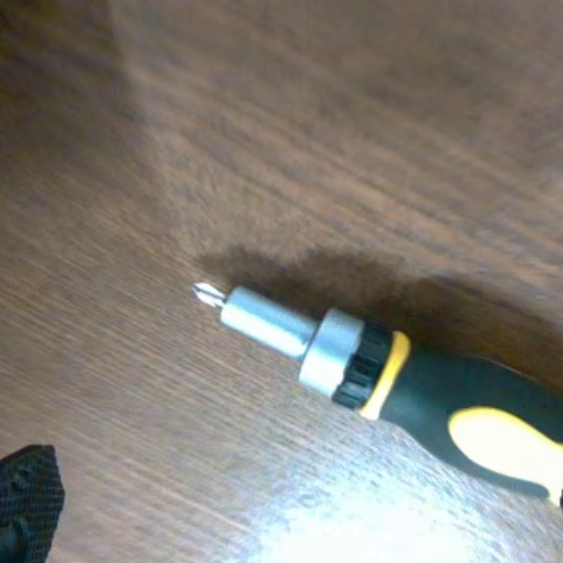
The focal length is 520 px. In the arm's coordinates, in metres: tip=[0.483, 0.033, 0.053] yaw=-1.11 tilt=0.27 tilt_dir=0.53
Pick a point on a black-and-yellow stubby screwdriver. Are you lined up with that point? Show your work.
Black-and-yellow stubby screwdriver: at (492, 421)
Going straight down, the gripper lands at: (314, 395)
Offset right in the image ≈ 0.043 m
Offset up in the image ≈ -0.003 m
Image right, in the arm's axes = (cos(yaw), sin(yaw)) = (cos(-1.11), sin(-1.11)) = (0.445, -0.896)
Image up, in the arm's axes = (-sin(yaw), cos(yaw)) = (0.896, 0.445)
Move = offset right × image right + offset up × image up = 0.043 × (0.445, -0.896) + (-0.003) × (0.896, 0.445) = (0.016, -0.040) m
Goal = tip + move = (0.483, 0.033) + (0.016, -0.040) = (0.499, -0.007) m
Length of the move = √(0.016² + (-0.040)²) = 0.043 m
Lined up (within 0.02 m)? 0.043 ≥ 0.02, so no
